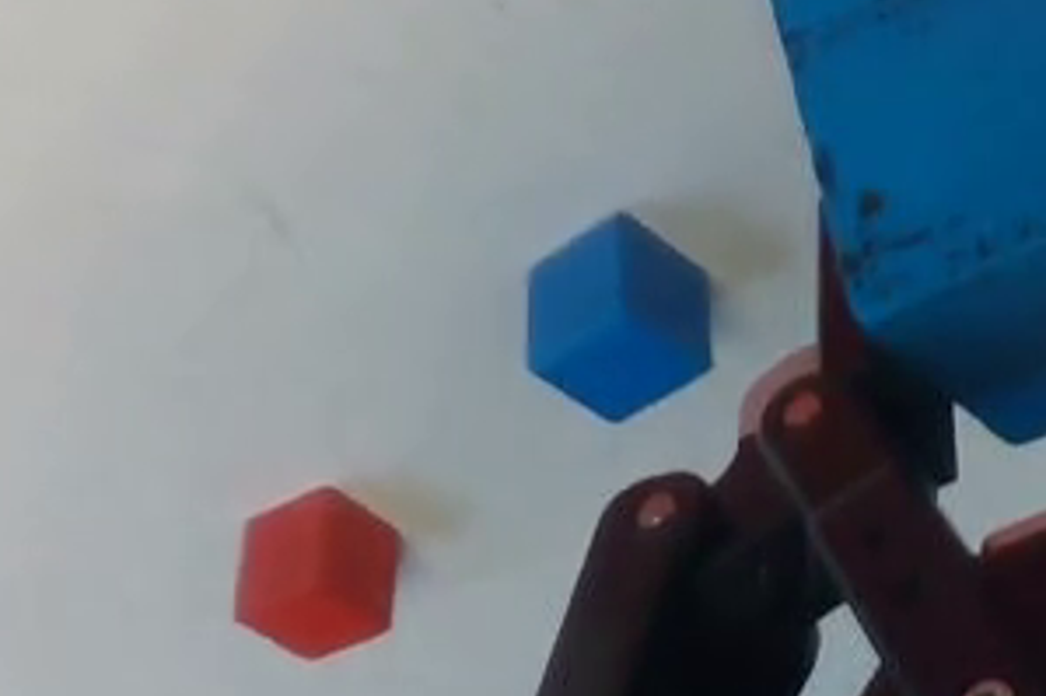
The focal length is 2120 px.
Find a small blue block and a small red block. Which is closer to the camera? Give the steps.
Small blue block: pixel (620, 302), depth ≈ 44.4 cm
Small red block: pixel (316, 589), depth ≈ 52.4 cm
Comparison: 44.4 < 52.4
Answer: small blue block
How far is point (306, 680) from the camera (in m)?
0.616
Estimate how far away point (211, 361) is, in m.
0.499
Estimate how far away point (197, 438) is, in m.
0.522
